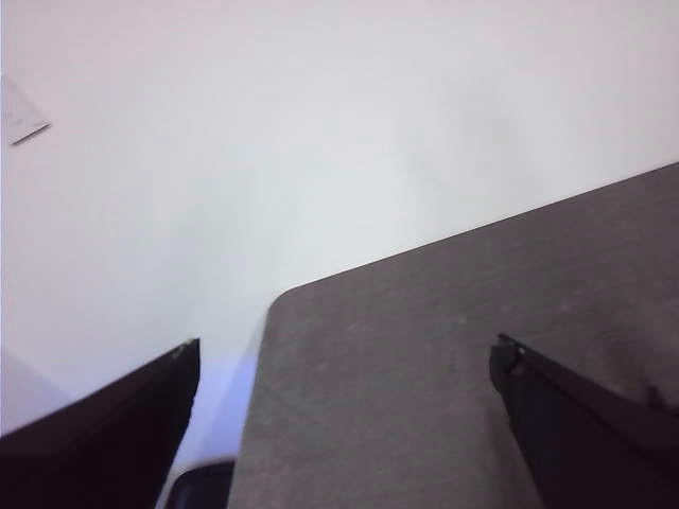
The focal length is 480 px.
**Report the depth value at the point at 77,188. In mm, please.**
~897 millimetres.

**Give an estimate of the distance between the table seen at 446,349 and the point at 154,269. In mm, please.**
~627 millimetres.

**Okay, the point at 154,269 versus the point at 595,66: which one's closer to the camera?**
The point at 595,66.

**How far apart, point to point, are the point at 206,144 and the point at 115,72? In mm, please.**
~173 millimetres.

